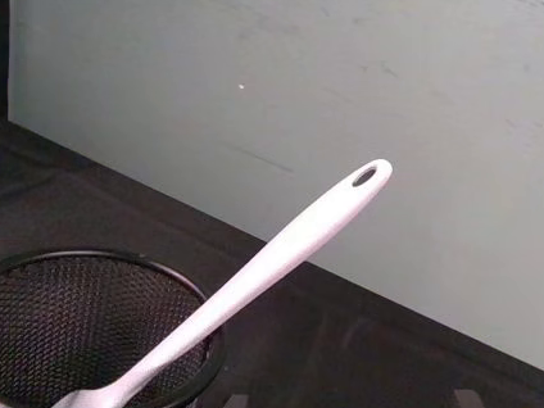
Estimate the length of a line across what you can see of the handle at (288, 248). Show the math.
True span ≈ 13.3 cm
Edges: (119, 394), (389, 162)
Span in pixels = √((389 − 119)² + (394 − 162)²) = 356 px
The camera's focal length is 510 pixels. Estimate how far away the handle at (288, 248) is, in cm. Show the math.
Depth = focal length × true span ÷ span in pixels = 510 × 13.3 ÷ 356 = 19.1 cm
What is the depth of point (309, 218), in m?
0.179
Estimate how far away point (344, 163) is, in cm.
72.6
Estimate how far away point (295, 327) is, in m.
0.362
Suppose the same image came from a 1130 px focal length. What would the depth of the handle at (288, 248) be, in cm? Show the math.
Depth = focal length × true span ÷ span in pixels = 1130 × 13.3 ÷ 356 = 42.2 cm
